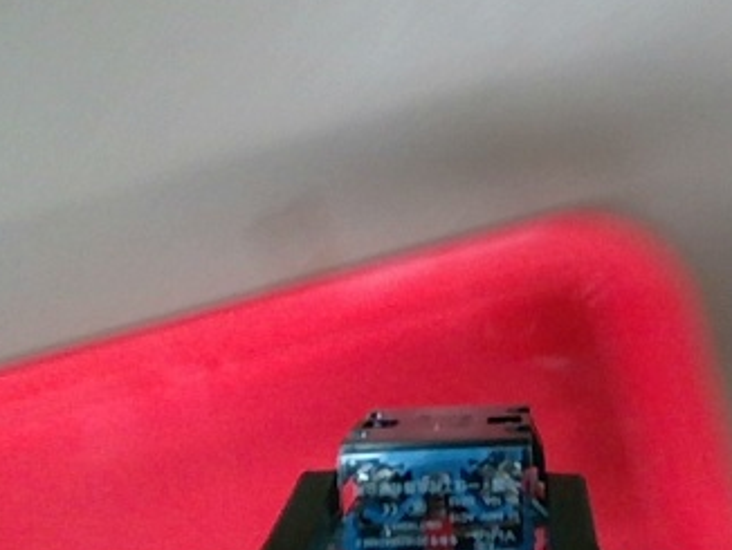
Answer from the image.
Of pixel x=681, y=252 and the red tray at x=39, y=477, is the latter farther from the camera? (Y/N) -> Y
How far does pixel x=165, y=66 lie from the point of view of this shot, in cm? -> 27.3 cm
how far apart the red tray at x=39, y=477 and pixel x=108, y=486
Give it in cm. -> 2.4 cm
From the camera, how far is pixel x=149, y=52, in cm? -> 27.3 cm
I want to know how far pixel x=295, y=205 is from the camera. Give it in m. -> 0.277 m
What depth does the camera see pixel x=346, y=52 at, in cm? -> 26.1 cm
